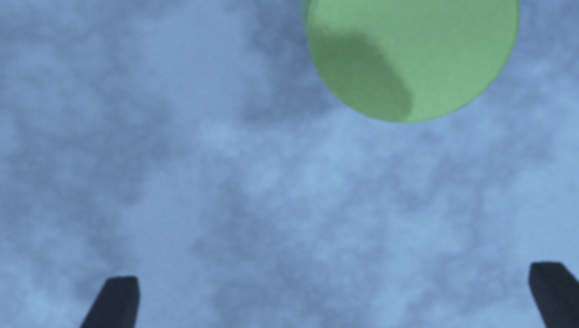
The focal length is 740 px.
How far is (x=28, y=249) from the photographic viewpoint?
224mm

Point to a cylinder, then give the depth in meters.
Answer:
[407,12], 0.168 meters

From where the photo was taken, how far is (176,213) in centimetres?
22.0

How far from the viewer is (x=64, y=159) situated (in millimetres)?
210

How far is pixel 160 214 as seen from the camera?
22.0 centimetres

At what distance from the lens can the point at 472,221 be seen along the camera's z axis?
0.746 feet
